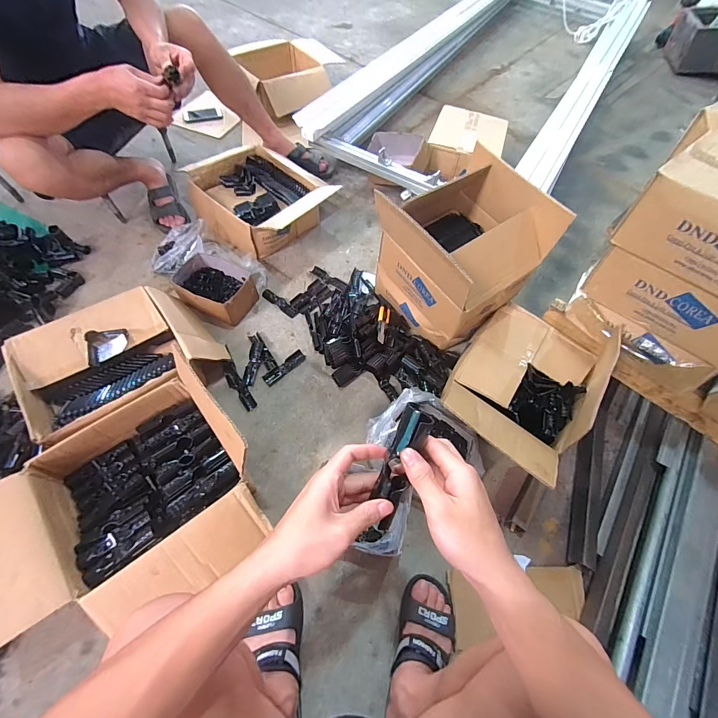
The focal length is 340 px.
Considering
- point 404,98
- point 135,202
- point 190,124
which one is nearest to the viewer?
point 135,202

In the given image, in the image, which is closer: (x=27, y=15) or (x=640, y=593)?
(x=640, y=593)

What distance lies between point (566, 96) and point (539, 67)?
2.693ft

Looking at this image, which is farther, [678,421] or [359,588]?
[678,421]

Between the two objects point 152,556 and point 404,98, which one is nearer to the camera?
point 152,556

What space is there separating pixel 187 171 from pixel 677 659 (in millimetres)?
1719

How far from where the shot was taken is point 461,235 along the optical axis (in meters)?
0.887

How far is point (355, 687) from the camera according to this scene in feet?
2.079

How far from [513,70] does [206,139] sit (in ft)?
5.579

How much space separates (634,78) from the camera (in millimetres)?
1918

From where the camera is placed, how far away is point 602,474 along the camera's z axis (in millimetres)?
819

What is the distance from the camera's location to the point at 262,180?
3.978 ft

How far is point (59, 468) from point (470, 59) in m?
2.608

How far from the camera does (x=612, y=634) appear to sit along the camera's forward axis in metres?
0.651

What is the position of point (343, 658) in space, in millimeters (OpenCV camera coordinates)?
(-29, 584, 655)

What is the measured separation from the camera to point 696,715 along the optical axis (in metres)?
0.586

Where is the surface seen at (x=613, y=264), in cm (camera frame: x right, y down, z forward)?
(52.3, -19.4, 68.8)

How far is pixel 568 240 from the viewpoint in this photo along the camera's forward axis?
124.0cm

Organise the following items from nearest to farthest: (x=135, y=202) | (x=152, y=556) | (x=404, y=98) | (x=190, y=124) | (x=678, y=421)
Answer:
(x=152, y=556) < (x=678, y=421) < (x=135, y=202) < (x=190, y=124) < (x=404, y=98)

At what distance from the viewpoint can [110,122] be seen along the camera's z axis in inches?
41.11

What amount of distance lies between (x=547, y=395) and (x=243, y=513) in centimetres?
71.9

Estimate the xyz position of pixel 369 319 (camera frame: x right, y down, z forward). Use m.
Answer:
(0.032, -0.113, 1.006)

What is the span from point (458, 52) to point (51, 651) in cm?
282.3
